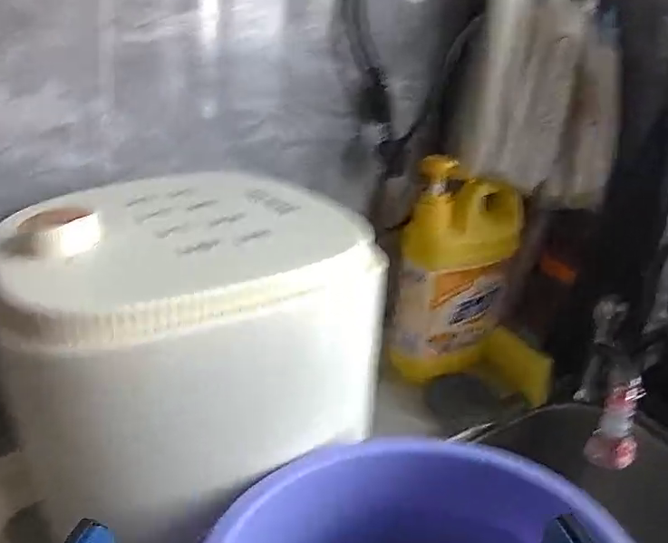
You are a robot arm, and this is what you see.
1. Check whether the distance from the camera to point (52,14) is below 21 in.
yes
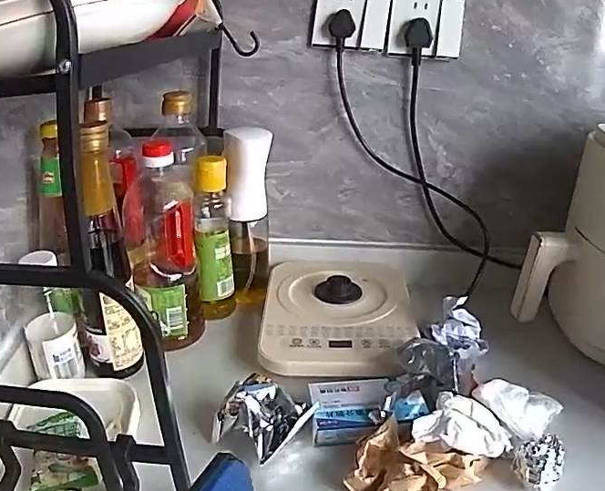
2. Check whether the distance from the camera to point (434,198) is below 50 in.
yes
